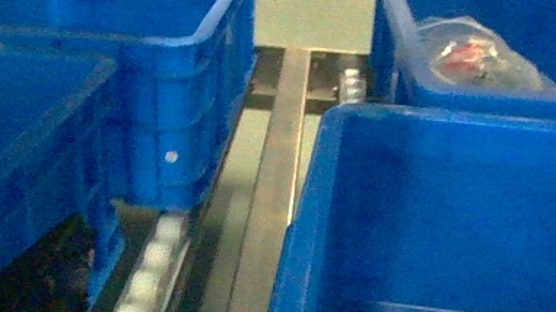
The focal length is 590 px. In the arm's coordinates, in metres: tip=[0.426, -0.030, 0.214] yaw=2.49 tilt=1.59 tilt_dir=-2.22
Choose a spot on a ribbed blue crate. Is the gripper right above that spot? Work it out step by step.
Ribbed blue crate: pixel (181, 50)
Where the gripper would land: below the image
Gap right in the image ≈ -0.086 m
Gap up in the image ≈ 0.353 m
Image right, in the arm's axes = (cos(yaw), sin(yaw)) = (cos(2.49), sin(2.49)) = (-0.795, 0.606)
Image up, in the arm's axes = (-sin(yaw), cos(yaw)) = (-0.606, -0.795)
Move = gap right · image right + gap up · image up = -0.086 · (-0.795, 0.606) + 0.353 · (-0.606, -0.795) = (-0.146, -0.333) m
New position = tip + move = (0.426, -0.030) + (-0.146, -0.333) = (0.280, -0.363) m
Length of the move = √((-0.146)² + (-0.333)²) = 0.364 m
Lined up (within 0.02 m)? 0.364 ≥ 0.02, so no
